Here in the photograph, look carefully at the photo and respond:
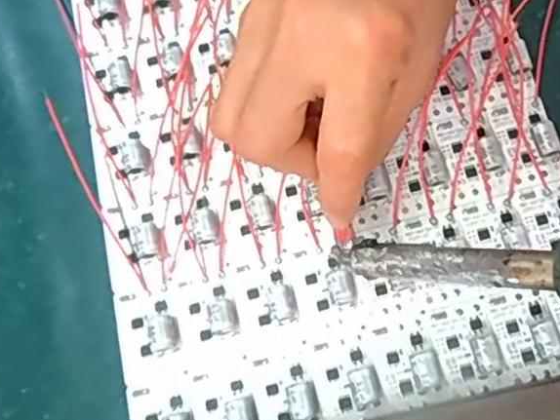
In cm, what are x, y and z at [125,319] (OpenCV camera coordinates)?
(-6.5, 4.6, 28.4)

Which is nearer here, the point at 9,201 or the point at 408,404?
the point at 408,404

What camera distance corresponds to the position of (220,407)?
269 millimetres

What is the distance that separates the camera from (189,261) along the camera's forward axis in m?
0.285

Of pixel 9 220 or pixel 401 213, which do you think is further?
pixel 9 220

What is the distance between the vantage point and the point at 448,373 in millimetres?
256

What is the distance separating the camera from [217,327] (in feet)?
0.877

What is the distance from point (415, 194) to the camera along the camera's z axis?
0.274 m

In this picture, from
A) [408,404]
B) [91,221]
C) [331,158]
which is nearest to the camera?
[331,158]

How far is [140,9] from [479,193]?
186mm

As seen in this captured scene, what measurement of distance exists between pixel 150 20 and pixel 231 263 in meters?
0.126

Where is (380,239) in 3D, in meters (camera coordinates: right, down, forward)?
(0.044, 0.013, 0.272)

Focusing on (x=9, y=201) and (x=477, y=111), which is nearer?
(x=477, y=111)

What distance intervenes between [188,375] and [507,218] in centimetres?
15.0

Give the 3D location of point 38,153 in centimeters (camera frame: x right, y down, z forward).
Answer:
(-11.1, -2.7, 31.2)

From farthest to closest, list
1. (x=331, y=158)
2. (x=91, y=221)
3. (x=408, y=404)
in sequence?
(x=91, y=221), (x=408, y=404), (x=331, y=158)

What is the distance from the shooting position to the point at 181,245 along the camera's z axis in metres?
0.287

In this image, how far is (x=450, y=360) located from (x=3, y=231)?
20.7cm

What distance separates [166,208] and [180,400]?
83mm

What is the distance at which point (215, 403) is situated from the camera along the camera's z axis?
269 mm

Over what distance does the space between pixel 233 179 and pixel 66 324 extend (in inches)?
3.75

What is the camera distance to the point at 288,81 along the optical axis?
0.217 m

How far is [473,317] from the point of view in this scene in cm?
25.9
